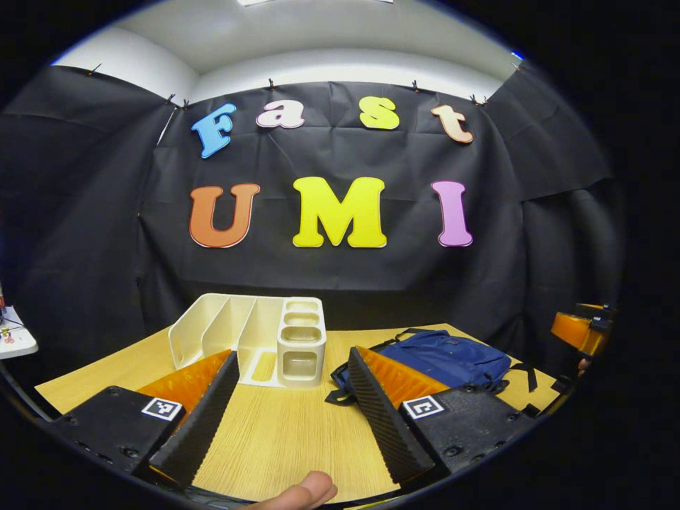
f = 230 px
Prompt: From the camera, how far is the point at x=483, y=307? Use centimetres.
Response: about 77.3 centimetres

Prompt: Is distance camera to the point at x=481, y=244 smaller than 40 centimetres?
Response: no

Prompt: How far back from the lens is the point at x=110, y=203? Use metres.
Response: about 0.511 metres

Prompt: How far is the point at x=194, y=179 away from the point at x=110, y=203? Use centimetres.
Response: about 40.3 centimetres

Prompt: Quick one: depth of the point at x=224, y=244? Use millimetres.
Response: about 751 millimetres

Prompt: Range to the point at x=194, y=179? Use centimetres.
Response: about 74.4 centimetres

